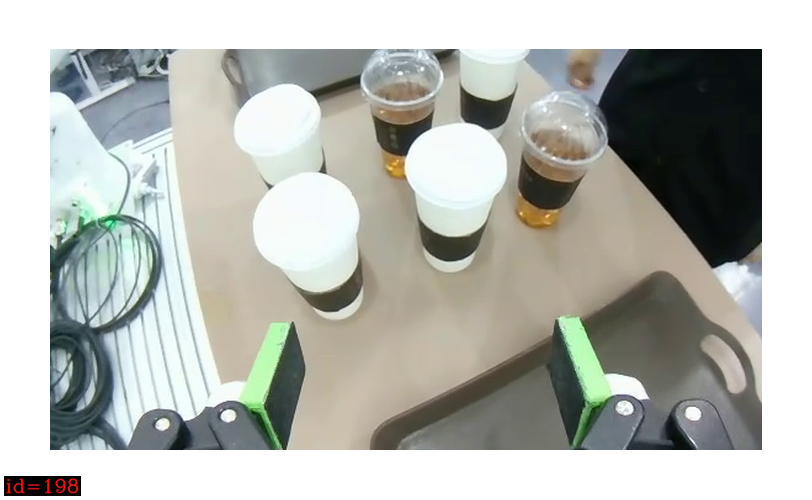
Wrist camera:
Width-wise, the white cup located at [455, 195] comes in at 7.0 cm.
